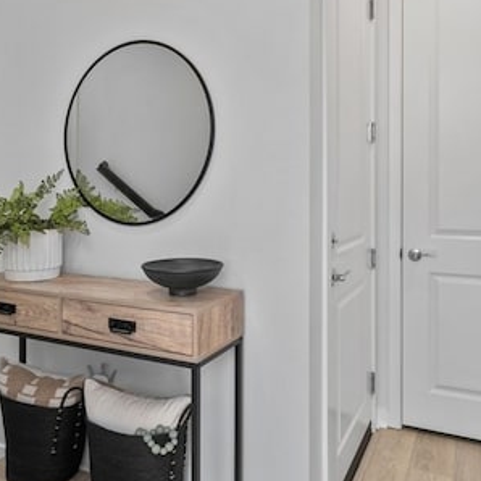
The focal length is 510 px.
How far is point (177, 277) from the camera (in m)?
1.649
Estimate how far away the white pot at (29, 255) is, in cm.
196.4
